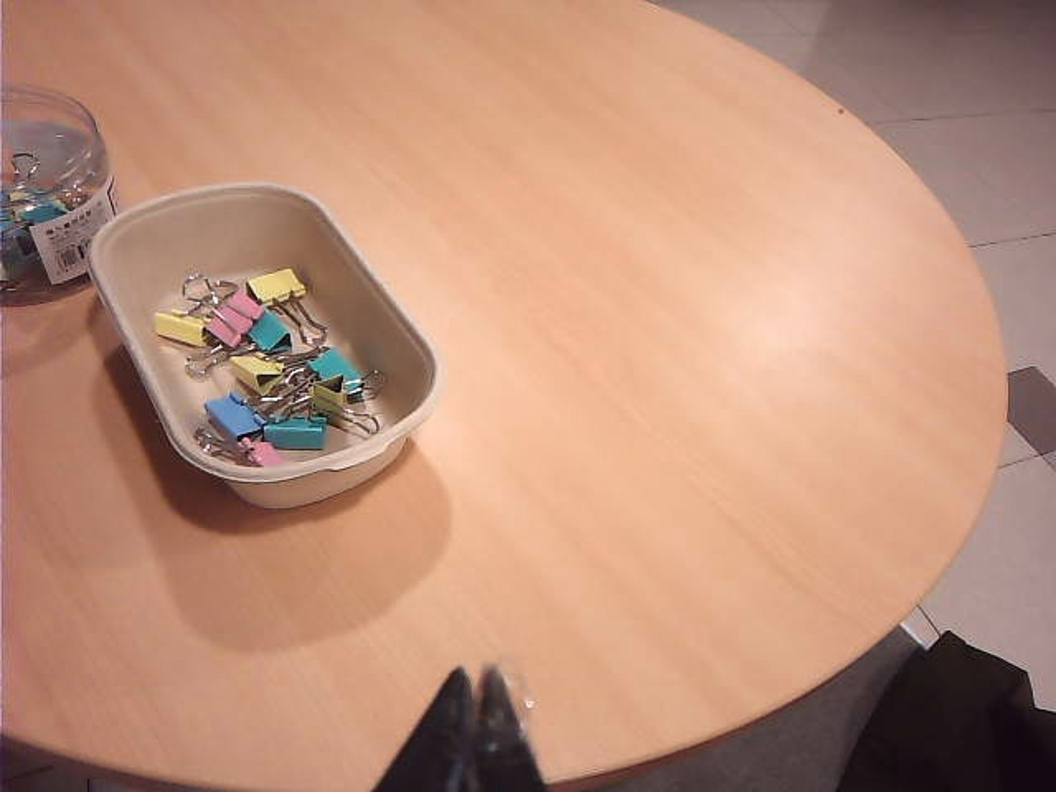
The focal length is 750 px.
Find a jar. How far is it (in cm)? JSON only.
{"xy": [56, 190], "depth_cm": 36.1}
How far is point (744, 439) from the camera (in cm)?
39.8
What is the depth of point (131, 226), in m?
0.36
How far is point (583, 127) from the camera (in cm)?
59.6
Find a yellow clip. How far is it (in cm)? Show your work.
Pixel: (281, 284)
Opposite edges: (253, 293), (299, 281)
Apparent span = √((299 - 253)² + (293 - 281)²) = 48 px
True span ≈ 2.4 cm
Distance from the camera = focal length × true span / apparent span = 750 × 2.4 / 48 = 37.5 cm
